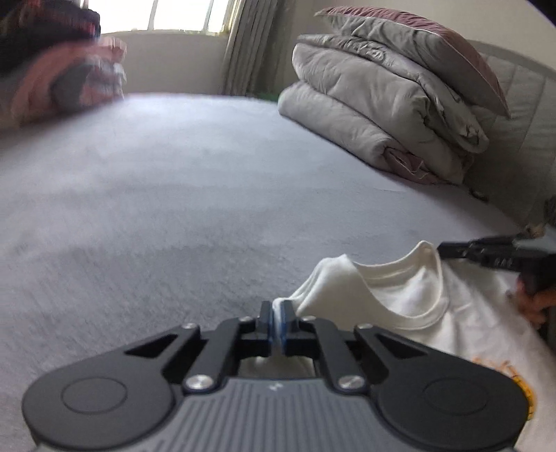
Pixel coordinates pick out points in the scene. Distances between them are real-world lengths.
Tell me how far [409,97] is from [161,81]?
1.98m

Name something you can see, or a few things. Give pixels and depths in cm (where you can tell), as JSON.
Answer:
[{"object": "napped grey bedsheet", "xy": [174, 194], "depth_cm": 27.5}, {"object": "folded grey duvet", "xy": [375, 115], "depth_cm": 54.6}, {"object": "padded headboard", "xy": [521, 115]}]

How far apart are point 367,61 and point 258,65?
1547mm

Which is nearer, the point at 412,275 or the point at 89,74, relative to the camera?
the point at 412,275

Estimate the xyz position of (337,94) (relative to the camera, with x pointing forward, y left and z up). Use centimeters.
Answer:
(64.8, -18.0, 43.8)

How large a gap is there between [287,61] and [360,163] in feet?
6.07

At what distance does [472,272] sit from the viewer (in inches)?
10.29

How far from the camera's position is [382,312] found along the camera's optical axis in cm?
17.4

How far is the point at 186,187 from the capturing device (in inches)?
11.53

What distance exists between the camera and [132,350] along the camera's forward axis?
70mm

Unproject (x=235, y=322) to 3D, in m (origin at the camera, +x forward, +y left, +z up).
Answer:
(0.099, 0.016, -0.031)

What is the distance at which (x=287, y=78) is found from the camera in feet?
6.21

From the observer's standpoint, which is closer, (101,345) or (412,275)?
(101,345)

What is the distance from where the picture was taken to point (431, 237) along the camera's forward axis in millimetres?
339

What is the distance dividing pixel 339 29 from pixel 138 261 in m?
0.99

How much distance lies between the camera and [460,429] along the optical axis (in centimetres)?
3.4

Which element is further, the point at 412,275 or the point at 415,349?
the point at 412,275

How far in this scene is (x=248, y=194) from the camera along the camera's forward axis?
1.025 feet
